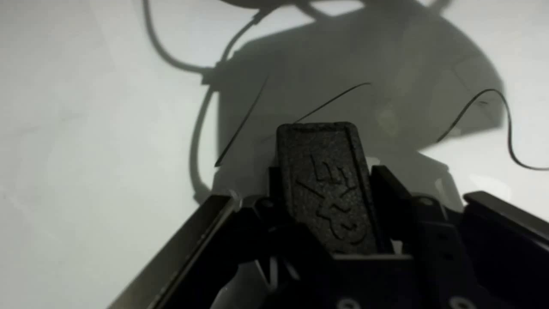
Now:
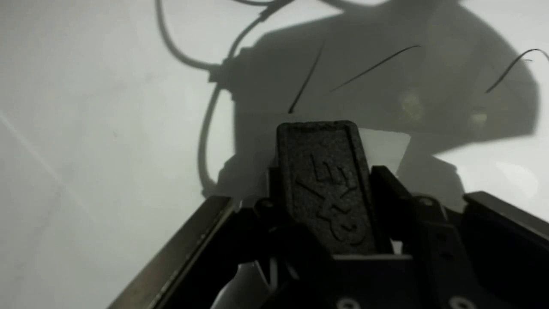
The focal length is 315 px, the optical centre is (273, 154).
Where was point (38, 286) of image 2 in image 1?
out of view
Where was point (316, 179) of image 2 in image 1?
moved
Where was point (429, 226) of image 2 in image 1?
on the gripper
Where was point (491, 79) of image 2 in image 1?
[443, 122]
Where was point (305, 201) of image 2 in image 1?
moved
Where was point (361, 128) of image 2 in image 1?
hidden
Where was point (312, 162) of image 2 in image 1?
moved
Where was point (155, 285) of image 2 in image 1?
on the gripper
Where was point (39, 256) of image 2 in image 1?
out of view
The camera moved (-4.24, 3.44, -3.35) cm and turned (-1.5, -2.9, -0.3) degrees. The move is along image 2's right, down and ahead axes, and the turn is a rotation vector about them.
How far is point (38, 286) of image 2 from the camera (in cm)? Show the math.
Match in image 1: out of view, so can't triangulate
Estimated depth ≈ 20.0 cm
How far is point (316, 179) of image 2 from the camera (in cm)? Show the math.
Match in image 1: it moved, so can't triangulate
Estimated depth ≈ 16.2 cm
